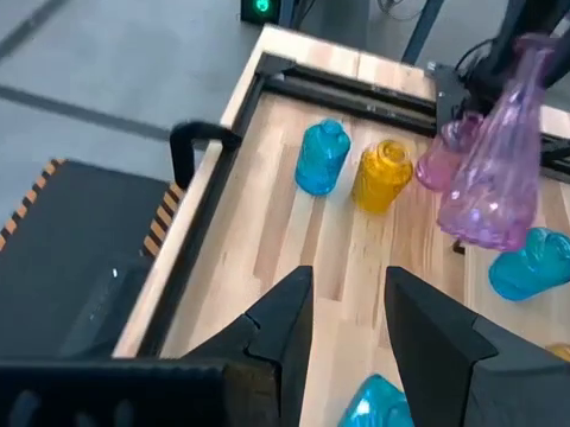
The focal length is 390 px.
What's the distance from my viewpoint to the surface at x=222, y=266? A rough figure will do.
Close to 48 cm.
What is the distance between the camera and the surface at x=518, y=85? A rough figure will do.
Roughly 25 cm from the viewpoint.
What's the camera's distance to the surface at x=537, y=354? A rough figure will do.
Close to 6 cm.
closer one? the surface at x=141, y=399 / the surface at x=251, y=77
The surface at x=141, y=399, by the look of it.
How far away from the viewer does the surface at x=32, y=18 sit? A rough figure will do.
201 cm, roughly.
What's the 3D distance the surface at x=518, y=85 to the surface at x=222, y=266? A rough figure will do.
It comes to 36 cm.
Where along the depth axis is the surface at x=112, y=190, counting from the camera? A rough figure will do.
It's 149 cm away.
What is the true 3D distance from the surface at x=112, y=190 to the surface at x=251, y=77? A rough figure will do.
approx 103 cm
